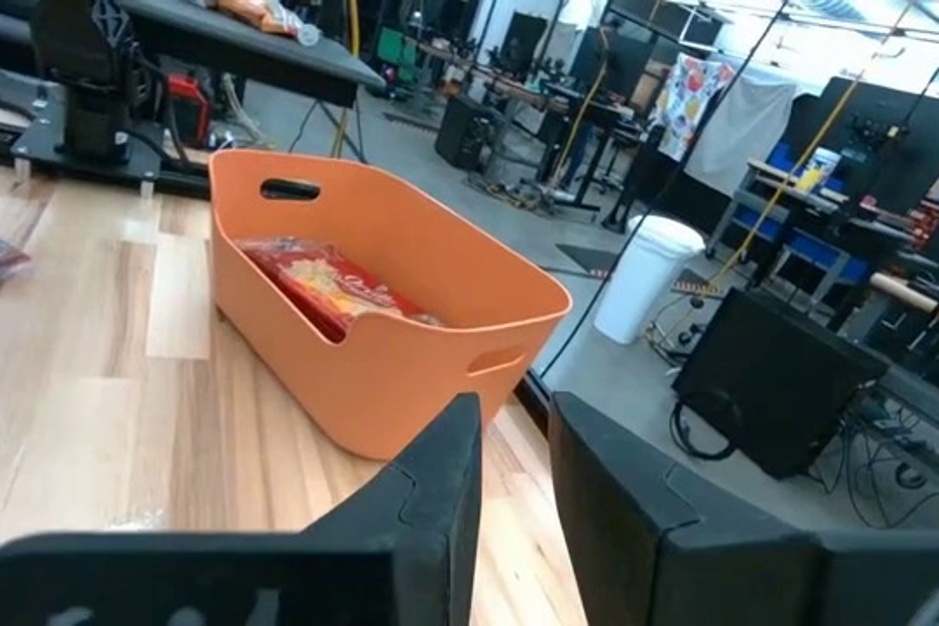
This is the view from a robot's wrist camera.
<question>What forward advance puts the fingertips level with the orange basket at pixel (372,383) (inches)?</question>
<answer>8.3 inches</answer>
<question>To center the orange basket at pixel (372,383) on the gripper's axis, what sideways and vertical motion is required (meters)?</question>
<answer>Left: 0.068 meters, down: 0.104 meters</answer>
